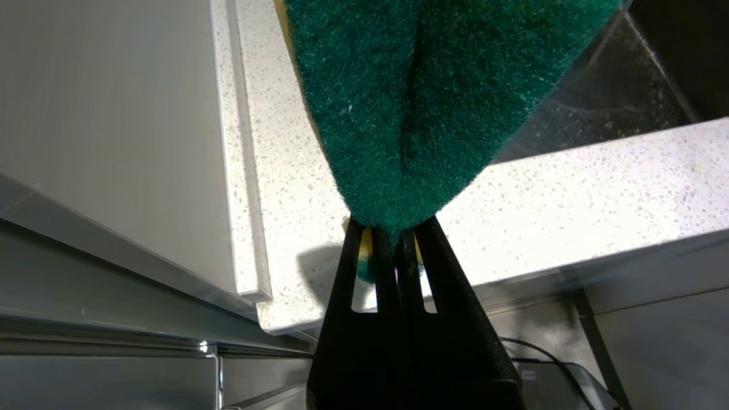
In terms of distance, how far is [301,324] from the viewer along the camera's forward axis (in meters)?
0.304

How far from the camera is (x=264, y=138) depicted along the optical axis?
14.16 inches

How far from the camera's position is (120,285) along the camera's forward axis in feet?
0.648

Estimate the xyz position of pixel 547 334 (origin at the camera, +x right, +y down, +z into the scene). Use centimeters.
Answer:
(44.8, 31.9, 96.6)

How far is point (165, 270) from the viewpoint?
0.185 meters

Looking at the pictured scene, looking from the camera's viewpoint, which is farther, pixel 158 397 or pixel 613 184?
pixel 613 184

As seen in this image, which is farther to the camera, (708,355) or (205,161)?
(708,355)

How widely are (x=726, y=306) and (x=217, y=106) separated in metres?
0.836

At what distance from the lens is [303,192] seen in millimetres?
340

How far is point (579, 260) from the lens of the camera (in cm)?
32.5

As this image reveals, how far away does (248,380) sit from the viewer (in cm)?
39.8

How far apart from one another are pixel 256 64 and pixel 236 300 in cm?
23.9

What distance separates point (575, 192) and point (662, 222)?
0.073 m

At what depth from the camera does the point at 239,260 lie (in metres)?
0.276

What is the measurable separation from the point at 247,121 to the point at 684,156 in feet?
1.301

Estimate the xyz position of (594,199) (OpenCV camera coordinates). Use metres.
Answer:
(0.201, -0.005, 0.346)

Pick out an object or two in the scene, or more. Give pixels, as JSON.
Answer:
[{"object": "green sponge", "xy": [429, 87]}]

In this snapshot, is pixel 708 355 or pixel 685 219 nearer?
pixel 685 219
